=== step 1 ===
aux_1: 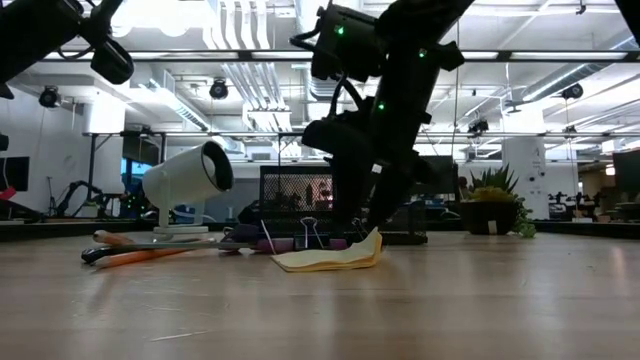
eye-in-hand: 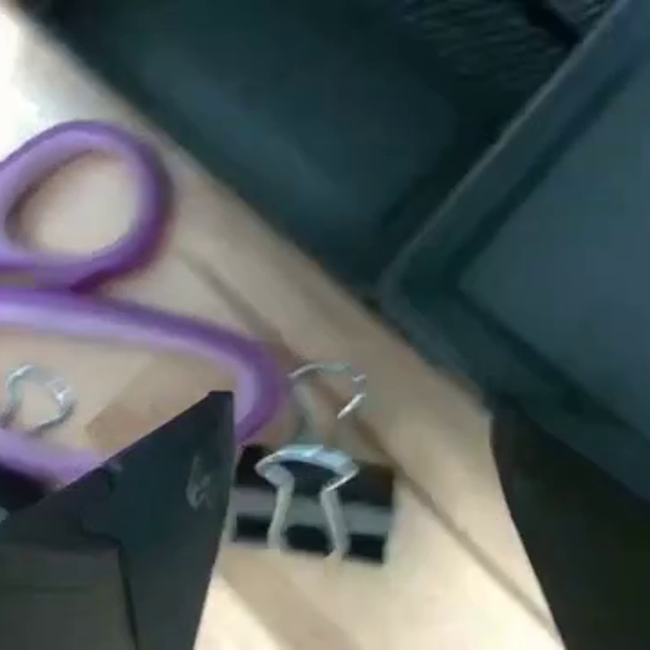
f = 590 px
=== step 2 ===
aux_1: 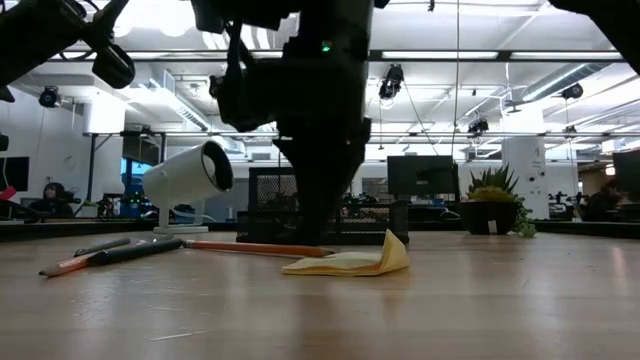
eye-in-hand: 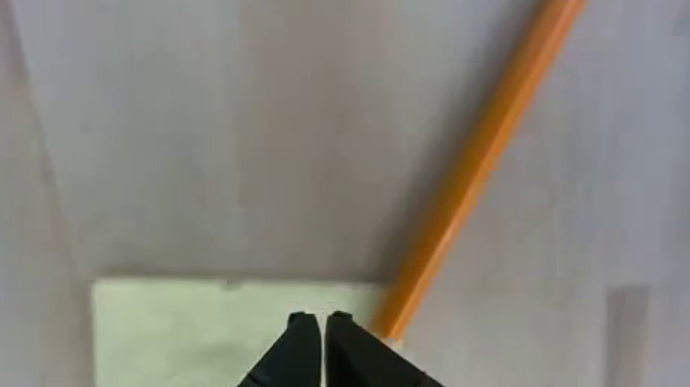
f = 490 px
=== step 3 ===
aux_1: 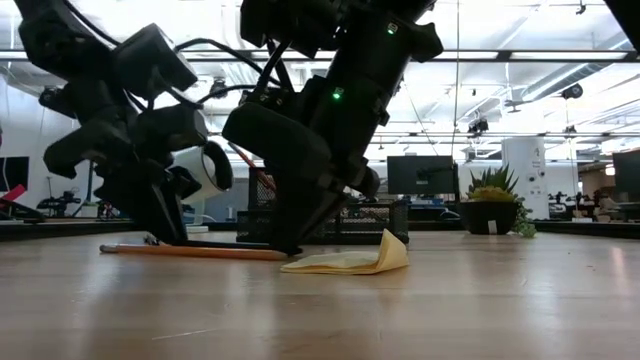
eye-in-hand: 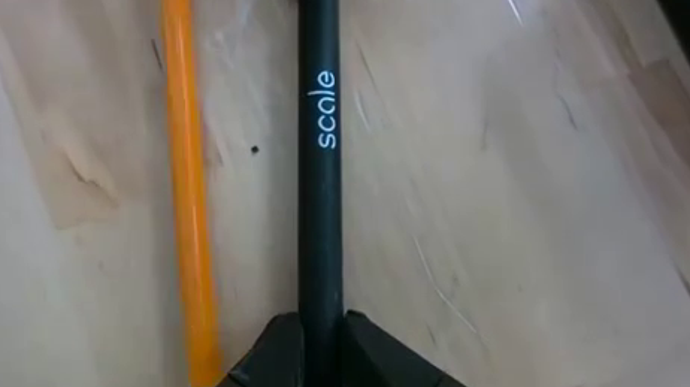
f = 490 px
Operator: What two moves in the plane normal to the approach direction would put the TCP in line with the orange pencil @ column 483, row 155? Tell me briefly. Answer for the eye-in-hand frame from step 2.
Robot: 3.6 centimetres right and 3.8 centimetres up, roughly.
